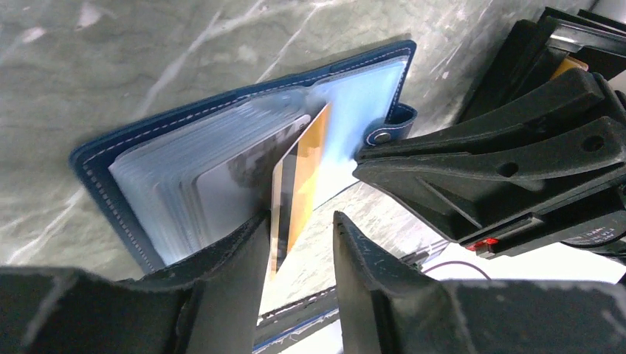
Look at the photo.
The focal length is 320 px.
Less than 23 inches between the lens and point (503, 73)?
Yes
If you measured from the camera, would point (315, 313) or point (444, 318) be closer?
point (444, 318)
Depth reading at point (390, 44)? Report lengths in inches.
6.3
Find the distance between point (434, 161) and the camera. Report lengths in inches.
6.8
